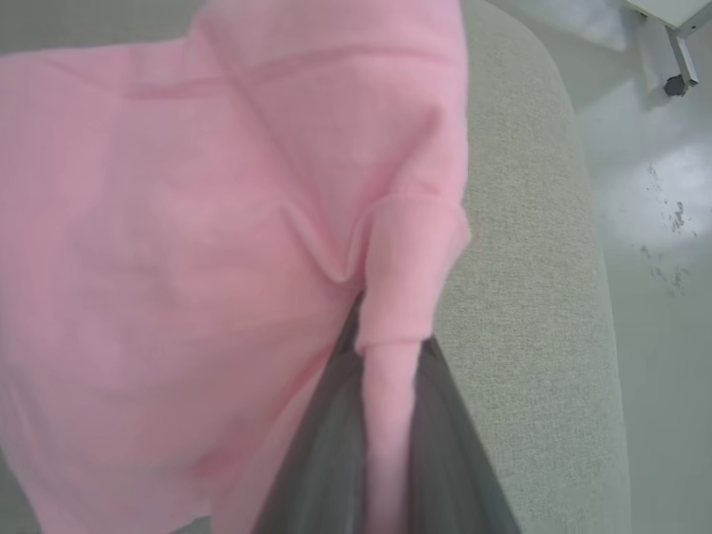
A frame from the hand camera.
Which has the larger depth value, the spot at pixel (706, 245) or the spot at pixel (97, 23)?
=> the spot at pixel (706, 245)
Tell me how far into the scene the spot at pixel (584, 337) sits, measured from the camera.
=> about 23.1 cm
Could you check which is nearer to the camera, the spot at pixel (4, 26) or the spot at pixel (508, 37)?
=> the spot at pixel (4, 26)
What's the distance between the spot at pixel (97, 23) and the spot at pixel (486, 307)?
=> about 23.5 cm
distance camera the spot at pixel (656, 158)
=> about 86.2 cm
